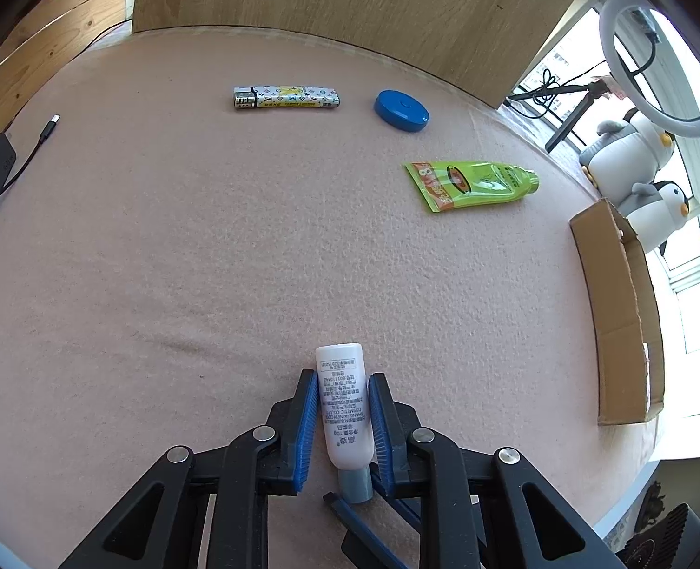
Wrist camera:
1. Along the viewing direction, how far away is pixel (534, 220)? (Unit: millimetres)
Pixel (534, 220) is at a depth of 254 millimetres.
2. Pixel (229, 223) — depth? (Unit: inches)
The distance between the lens and pixel (229, 223) is 5.8 inches.
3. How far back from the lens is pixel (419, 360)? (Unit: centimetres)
In camera coordinates, pixel (419, 360) has a depth of 15.6 centimetres.
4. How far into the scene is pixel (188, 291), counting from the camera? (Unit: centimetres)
The camera is separated from pixel (188, 291) by 12.8 centimetres.
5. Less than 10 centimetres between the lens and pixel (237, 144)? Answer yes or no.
No
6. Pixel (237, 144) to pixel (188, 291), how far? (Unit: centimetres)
Going straight from pixel (237, 144) to pixel (188, 291) covers 10.6 centimetres.
